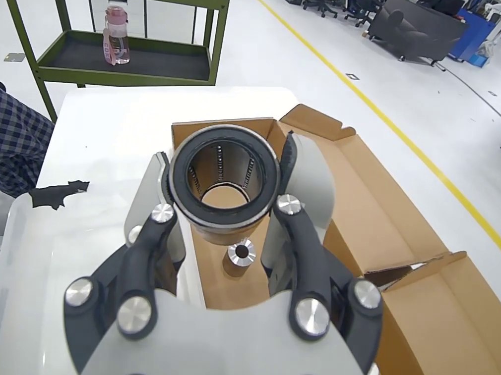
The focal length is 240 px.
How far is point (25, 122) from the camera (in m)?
0.53
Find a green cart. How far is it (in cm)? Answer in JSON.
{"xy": [75, 59], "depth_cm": 92.8}
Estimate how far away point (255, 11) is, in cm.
297.4
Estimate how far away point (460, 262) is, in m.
0.37
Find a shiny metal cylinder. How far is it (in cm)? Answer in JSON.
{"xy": [240, 255], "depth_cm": 31.8}
